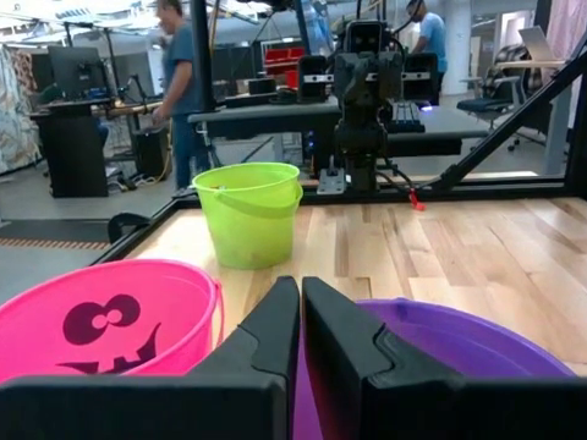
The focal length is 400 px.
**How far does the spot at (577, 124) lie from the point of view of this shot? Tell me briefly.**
67.6 centimetres, roughly.

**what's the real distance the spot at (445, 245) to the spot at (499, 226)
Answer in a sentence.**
The distance is about 11.0 centimetres.

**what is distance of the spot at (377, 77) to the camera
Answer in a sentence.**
The spot at (377, 77) sits about 52.4 centimetres away.

